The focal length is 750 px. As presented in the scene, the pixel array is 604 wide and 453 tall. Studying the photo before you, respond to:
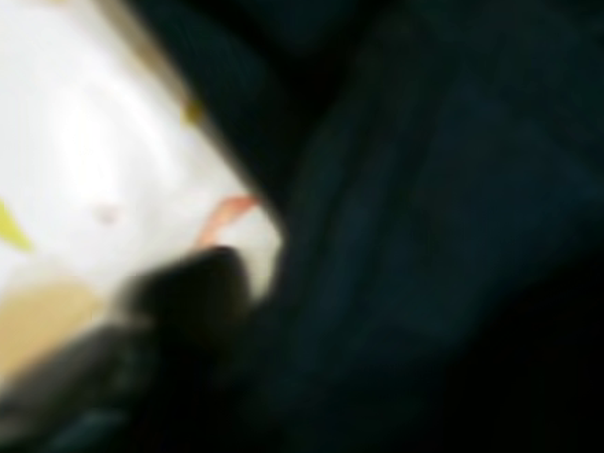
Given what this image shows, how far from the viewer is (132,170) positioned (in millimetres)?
114

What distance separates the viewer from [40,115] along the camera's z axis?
0.117 metres

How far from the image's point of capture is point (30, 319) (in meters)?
0.112

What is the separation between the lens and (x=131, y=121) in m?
0.115

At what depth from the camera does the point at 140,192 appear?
4.47 inches

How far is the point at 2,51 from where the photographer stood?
4.67 inches

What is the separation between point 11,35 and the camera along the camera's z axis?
119 millimetres
